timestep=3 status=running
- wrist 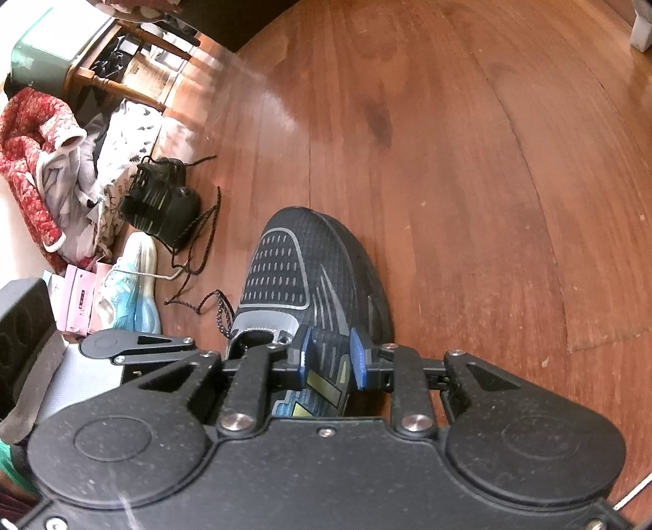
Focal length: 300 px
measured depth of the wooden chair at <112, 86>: 73cm
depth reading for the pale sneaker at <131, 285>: 43cm
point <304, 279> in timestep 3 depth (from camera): 18cm
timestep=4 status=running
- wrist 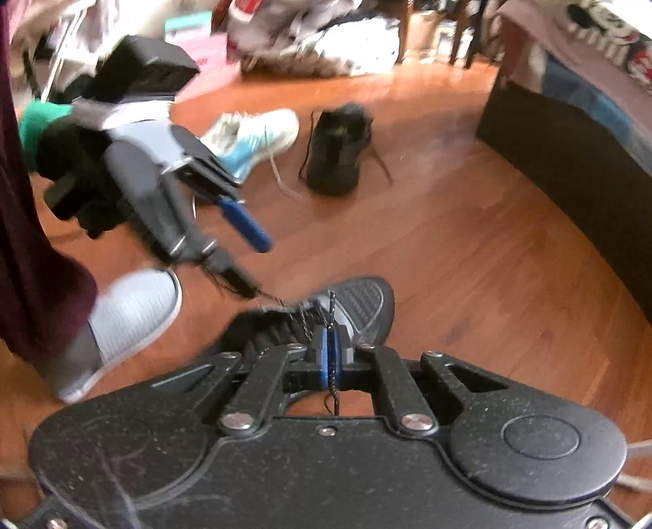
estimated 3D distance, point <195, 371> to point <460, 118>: 88cm
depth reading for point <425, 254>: 46cm
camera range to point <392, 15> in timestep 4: 82cm
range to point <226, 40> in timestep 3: 52cm
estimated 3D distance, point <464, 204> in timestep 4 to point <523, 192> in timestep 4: 19cm
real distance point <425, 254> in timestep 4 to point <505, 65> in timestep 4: 47cm
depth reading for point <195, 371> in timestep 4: 8cm
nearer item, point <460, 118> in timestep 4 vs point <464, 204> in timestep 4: Point <464, 204> in timestep 4
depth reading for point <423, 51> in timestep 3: 23cm
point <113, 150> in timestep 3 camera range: 71cm
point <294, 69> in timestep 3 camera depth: 36cm
